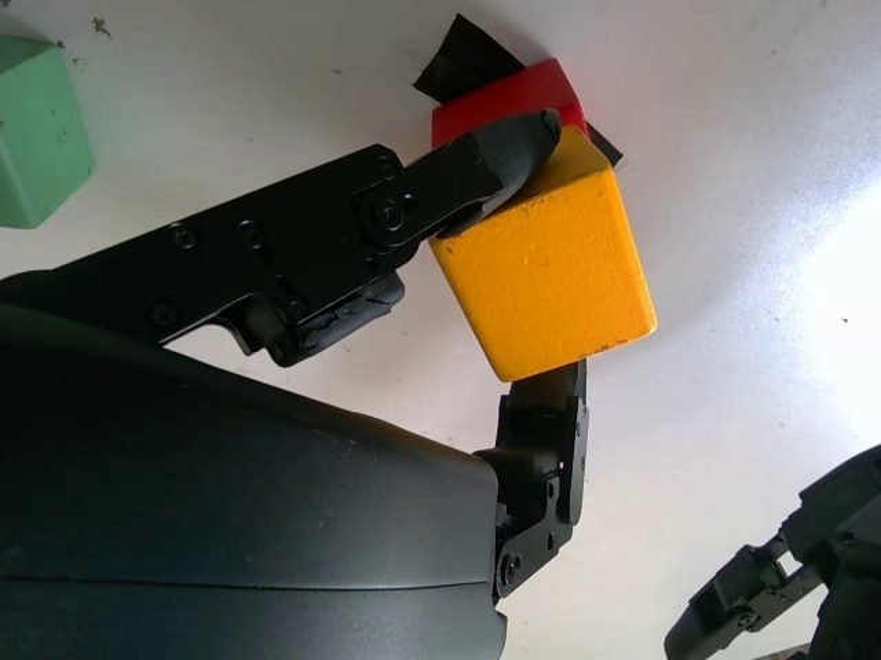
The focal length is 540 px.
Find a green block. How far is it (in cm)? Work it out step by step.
Pixel: (47, 161)
Edge pixels: (46, 43), (46, 217)
Size in pixels = 217 - 43 = 174 px
Physical size: about 5.9 cm
Depth = focal length * physical size / size in pixels = 540 * 5.9 / 174 = 18.3 cm
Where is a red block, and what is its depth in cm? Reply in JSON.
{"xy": [540, 88], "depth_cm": 17.9}
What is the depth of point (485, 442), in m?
0.355
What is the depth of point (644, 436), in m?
0.356
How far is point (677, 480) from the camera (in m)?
0.392
